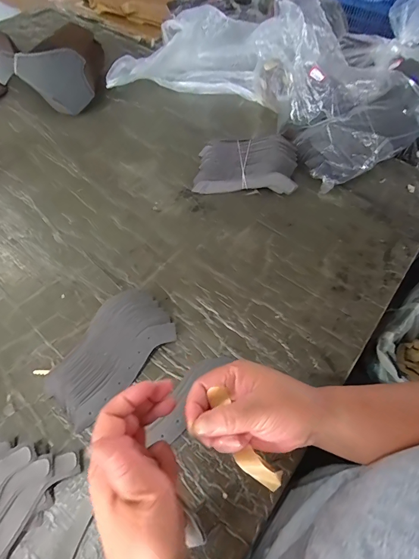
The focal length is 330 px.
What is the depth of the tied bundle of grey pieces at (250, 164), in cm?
61.7
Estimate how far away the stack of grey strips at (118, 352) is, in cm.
43.9
